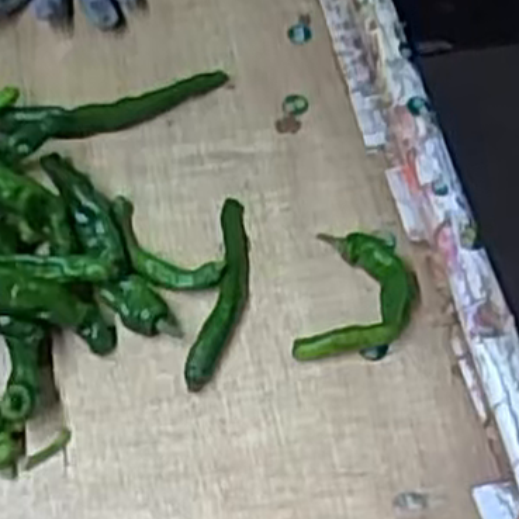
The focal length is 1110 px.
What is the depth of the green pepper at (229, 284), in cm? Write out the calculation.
Edge pixels: (242, 205), (199, 393)
True size ≈ 10.9 cm
Apparent size = √((242 - 199)² + (393 - 205)²) = 193 px
Depth = focal length × true size / apparent size = 1110 × 10.9 / 193 = 62.7 cm
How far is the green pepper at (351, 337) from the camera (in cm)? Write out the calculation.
Edge pixels: (364, 231), (365, 358)
True size ≈ 7.2 cm
Apparent size = √((365 - 364)² + (358 - 231)²) = 127 px
Depth = focal length × true size / apparent size = 1110 × 7.2 / 127 = 62.9 cm
